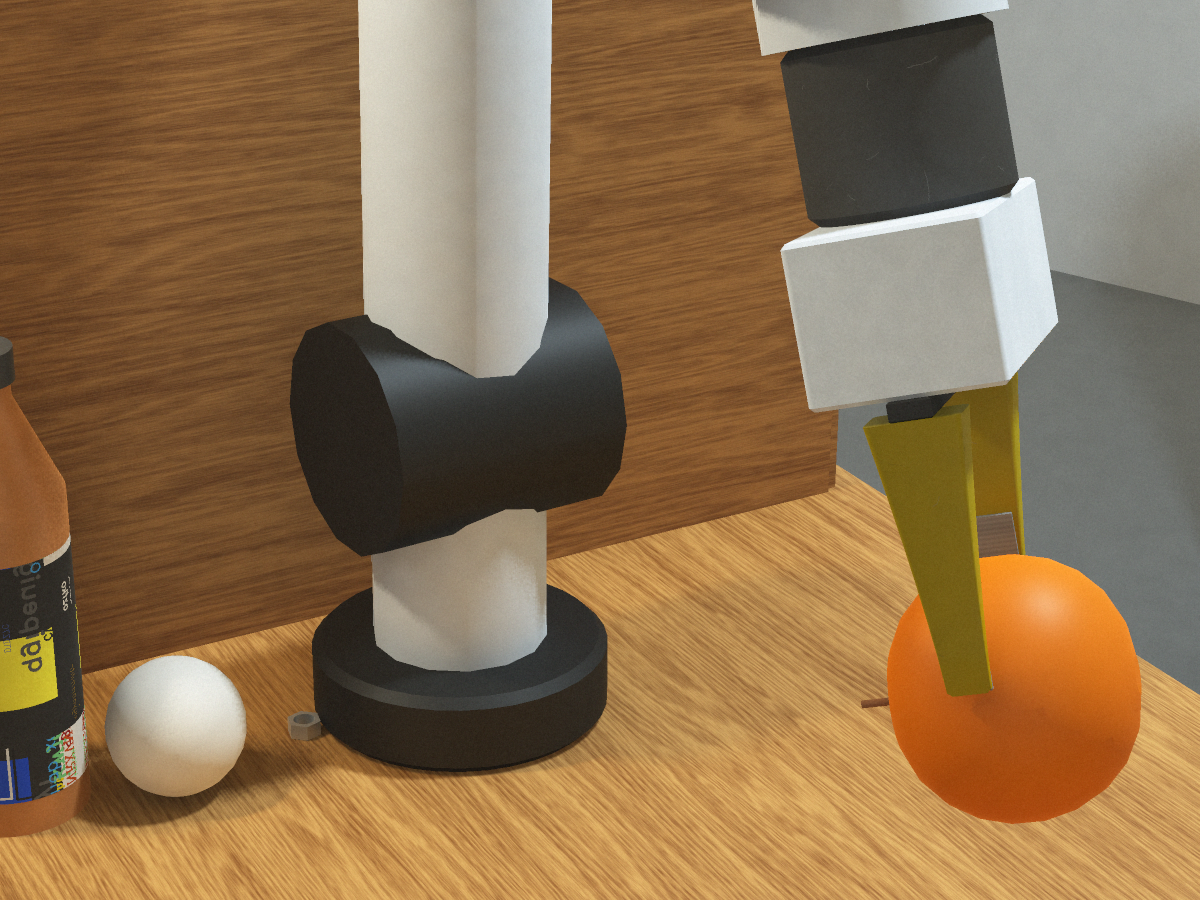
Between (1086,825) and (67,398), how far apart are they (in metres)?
0.46

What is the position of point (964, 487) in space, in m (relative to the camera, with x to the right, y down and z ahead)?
(0.104, 0.011, 0.718)

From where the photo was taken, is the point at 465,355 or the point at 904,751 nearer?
the point at 904,751

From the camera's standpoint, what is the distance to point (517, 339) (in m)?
1.01

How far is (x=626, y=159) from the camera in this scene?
3.870 ft

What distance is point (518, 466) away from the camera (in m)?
1.02

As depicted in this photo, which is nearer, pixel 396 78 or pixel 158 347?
pixel 396 78

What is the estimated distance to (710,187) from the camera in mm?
1210

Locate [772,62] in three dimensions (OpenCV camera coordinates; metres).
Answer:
(0.082, -0.185, 1.204)

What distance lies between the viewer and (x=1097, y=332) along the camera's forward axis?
363.7 cm

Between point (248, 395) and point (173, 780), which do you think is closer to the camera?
point (173, 780)

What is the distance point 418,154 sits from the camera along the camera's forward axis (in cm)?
96.8

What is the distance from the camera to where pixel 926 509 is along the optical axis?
2.374 ft

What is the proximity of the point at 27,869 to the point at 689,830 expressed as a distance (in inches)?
10.19

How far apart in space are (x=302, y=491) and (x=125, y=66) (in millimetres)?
218

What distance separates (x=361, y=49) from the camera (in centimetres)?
97.9

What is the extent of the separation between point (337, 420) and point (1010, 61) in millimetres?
2955
